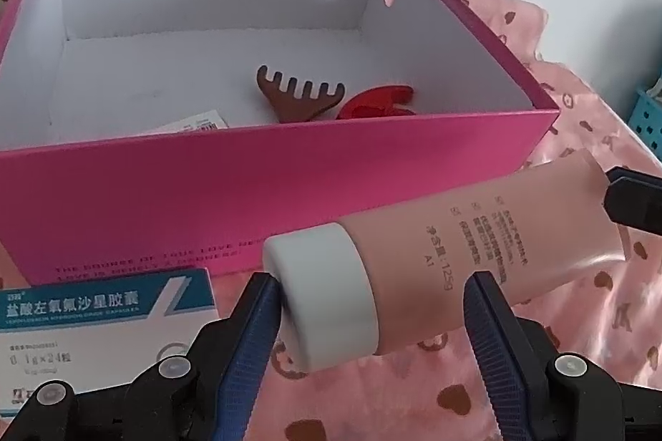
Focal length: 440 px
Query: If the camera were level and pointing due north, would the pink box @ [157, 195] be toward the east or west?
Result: West
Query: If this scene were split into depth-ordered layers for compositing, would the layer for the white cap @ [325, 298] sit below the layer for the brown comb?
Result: No
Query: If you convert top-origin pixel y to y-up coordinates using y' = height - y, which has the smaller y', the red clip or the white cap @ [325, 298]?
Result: The white cap
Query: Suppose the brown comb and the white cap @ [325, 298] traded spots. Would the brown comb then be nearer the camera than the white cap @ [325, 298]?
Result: Yes
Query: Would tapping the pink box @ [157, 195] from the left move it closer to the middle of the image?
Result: Yes
